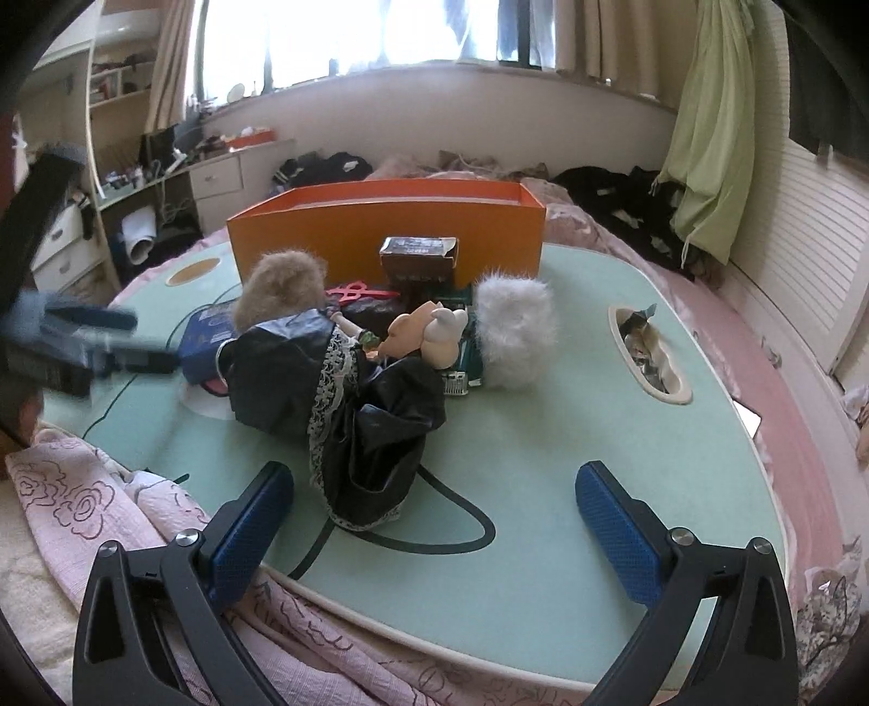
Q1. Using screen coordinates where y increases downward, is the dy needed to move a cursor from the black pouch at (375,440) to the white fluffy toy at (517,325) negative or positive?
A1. negative

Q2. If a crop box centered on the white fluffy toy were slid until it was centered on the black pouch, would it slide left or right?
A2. left

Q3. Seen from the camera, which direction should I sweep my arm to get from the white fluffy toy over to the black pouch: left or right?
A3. left

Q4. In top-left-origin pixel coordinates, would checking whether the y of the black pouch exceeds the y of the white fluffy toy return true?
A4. yes

